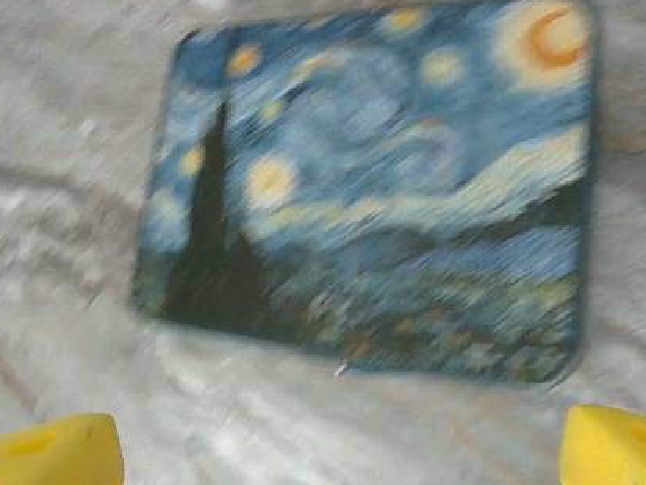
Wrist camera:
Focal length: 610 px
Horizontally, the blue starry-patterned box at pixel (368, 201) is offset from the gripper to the right.
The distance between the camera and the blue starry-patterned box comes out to 21.4cm.
